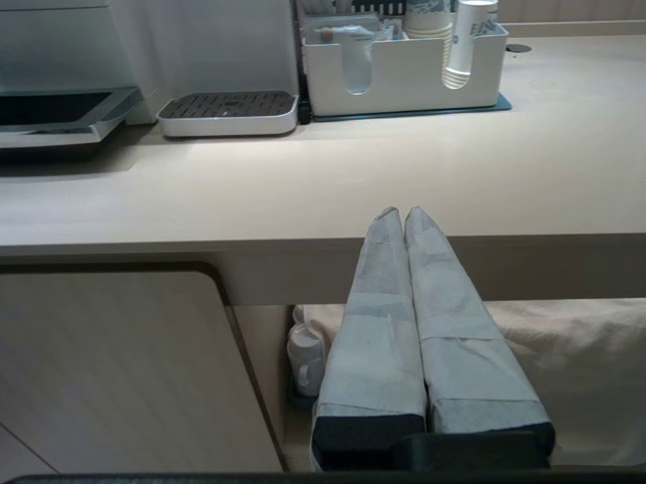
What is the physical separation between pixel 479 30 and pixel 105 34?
0.489 metres

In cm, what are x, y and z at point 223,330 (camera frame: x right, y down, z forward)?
(-11.5, 10.4, 52.6)

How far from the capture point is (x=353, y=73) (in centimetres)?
61.1

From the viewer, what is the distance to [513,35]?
913 millimetres

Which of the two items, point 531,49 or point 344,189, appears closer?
point 344,189

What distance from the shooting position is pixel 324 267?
0.461 m

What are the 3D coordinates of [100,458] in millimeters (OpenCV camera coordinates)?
(-381, 374, 789)

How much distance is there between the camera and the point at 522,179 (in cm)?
48.6

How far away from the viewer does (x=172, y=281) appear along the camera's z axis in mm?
479

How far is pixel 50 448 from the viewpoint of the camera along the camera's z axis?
0.774 m

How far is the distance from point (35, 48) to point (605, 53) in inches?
37.29

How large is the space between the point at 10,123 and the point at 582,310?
87.2cm

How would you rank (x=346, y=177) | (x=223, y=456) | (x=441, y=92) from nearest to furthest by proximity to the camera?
(x=346, y=177)
(x=441, y=92)
(x=223, y=456)

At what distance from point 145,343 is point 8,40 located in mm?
426

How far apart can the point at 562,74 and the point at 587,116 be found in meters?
0.185

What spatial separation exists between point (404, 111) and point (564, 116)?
0.764 feet

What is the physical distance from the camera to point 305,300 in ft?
1.642

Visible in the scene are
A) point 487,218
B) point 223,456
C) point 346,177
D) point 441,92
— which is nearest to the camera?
point 487,218

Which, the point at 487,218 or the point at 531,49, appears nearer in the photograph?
the point at 487,218

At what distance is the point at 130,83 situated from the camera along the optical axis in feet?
2.074

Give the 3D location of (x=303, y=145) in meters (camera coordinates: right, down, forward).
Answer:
(-0.024, -0.128, 0.592)

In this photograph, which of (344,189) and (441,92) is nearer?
(344,189)

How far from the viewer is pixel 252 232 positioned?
450 millimetres
